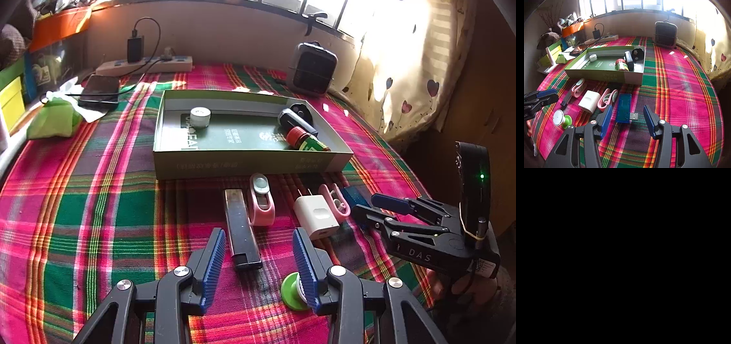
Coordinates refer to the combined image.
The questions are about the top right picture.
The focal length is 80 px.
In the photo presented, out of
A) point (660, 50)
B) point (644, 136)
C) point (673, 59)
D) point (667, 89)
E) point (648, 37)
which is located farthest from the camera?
point (648, 37)

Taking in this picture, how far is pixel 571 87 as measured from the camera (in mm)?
176

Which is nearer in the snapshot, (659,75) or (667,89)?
(667,89)

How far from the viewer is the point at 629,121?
0.125 m

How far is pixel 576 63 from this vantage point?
0.802 ft

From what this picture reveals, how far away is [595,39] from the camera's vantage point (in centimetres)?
45.5

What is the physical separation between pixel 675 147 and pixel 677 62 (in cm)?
26.6

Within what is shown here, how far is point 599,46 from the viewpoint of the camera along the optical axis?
15.46 inches

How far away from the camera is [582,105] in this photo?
0.418ft

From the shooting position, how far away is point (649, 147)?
0.301 feet

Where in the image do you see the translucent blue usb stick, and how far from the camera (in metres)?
[623, 107], 0.129 metres

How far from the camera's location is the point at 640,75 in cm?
15.5

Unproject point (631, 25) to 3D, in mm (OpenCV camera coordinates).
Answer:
(30, -439, 442)

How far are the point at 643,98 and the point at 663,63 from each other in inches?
5.92

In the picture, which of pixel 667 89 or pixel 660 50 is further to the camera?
pixel 660 50

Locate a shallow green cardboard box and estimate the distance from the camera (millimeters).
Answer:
(596, 76), 184 millimeters

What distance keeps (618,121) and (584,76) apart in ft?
0.506

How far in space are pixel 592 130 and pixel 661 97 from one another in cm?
13.6

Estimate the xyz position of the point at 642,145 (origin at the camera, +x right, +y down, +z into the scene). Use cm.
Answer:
(2.4, 9.0, 9.5)
